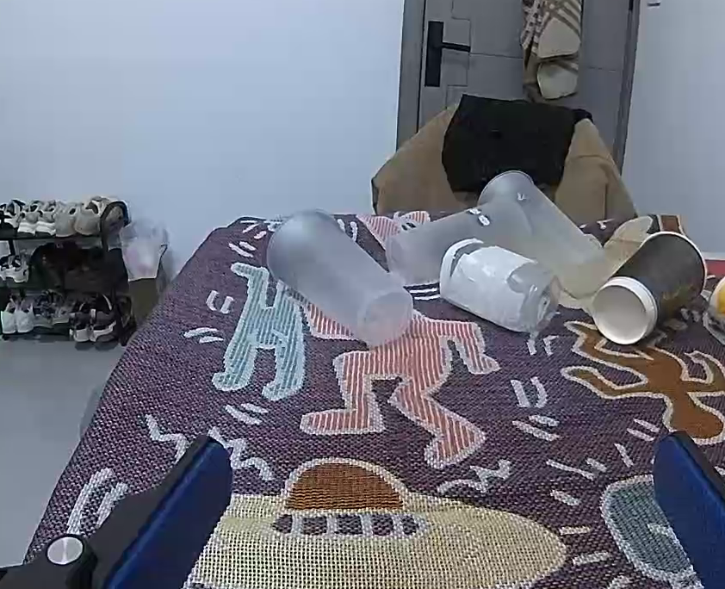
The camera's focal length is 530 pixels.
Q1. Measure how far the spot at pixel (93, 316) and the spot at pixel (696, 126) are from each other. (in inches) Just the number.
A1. 87.5

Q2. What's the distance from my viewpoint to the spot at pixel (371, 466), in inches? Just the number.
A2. 12.7

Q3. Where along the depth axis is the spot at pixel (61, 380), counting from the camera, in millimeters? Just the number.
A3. 1697

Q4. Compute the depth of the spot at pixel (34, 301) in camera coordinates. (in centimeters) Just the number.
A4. 185.3

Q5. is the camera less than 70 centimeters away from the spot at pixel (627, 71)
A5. No.

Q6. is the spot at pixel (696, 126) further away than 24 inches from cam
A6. Yes.

